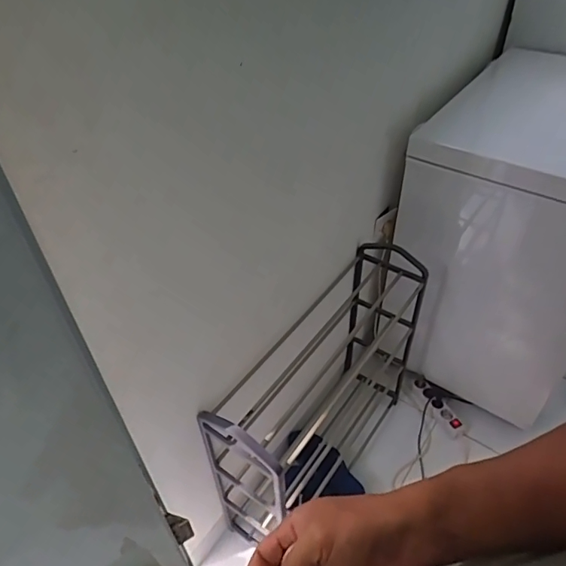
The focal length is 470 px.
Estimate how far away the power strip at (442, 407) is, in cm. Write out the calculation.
Opposite edges: (411, 385), (467, 428)
Real size ≈ 22.5 cm
Apparent size = √((467 - 411)² + (428 - 385)²) = 71 px
Depth = focal length · real size / apparent size = 470 · 22.5 / 71 = 148.9 cm
